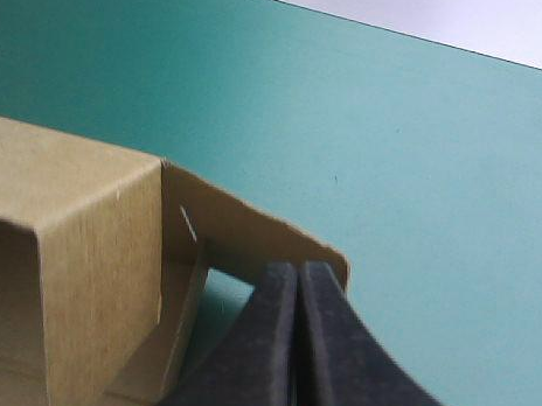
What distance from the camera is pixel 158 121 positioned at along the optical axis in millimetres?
544

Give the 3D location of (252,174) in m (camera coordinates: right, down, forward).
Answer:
(-0.016, -0.026, 0.521)

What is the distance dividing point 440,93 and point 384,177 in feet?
0.418

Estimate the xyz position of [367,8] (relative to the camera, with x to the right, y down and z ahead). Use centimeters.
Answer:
(31.2, -62.9, 181.7)

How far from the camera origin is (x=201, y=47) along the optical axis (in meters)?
0.595

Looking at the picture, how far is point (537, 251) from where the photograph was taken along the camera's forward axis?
50.1 cm

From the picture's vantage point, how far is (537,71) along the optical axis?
1.998 feet

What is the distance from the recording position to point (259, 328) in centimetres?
9.3

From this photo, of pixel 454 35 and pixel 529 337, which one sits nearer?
pixel 529 337

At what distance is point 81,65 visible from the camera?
57.4 centimetres

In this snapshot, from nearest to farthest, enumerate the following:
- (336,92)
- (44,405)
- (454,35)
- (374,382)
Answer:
(374,382) < (44,405) < (336,92) < (454,35)

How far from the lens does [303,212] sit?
505mm

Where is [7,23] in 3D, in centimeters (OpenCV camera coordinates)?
(-27.1, -18.5, 59.5)

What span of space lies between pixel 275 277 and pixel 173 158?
42.7 centimetres

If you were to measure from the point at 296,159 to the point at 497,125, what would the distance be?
0.210m

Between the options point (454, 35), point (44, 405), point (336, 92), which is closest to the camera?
point (44, 405)

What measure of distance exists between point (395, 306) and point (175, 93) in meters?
0.286

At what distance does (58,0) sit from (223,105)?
0.228 metres

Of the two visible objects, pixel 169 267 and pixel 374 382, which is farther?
pixel 169 267

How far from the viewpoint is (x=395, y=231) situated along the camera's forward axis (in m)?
0.502

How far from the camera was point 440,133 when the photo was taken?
559mm

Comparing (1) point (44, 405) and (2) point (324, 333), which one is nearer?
(2) point (324, 333)

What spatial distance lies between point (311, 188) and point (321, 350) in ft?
1.417
